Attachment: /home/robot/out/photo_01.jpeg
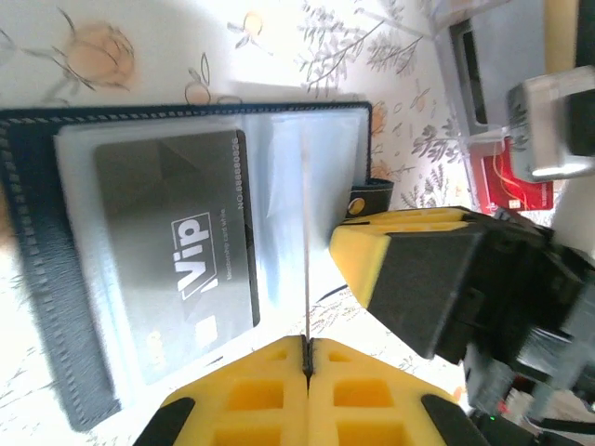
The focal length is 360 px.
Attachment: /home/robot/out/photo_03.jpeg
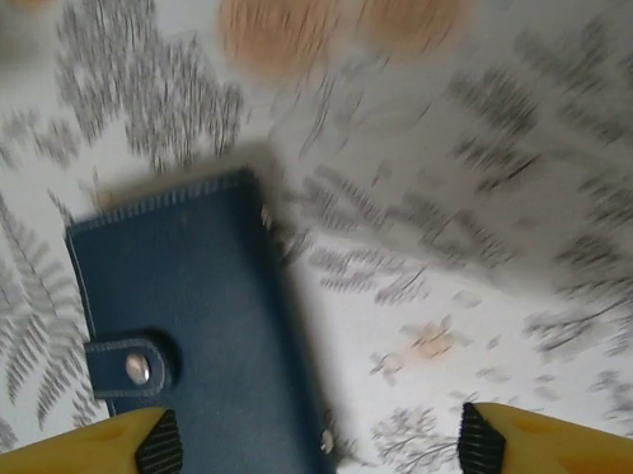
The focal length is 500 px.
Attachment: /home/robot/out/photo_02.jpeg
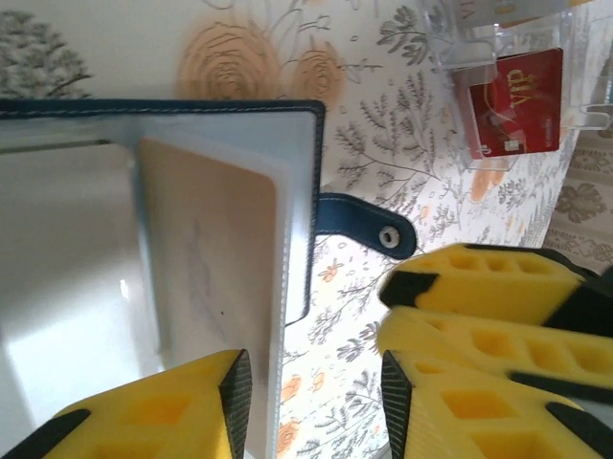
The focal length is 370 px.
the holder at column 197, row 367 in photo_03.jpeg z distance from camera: 6.2 in
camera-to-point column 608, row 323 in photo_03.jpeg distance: 5.2 in
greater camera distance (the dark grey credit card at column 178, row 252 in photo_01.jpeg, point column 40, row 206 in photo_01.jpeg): the dark grey credit card at column 178, row 252 in photo_01.jpeg
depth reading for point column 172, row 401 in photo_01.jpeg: 2.4 in
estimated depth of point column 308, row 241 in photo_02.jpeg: 6.9 in
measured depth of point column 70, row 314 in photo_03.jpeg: 7.8 in
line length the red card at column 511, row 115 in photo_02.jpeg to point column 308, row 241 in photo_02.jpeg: 6.5 in
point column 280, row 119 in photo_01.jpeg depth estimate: 6.1 in
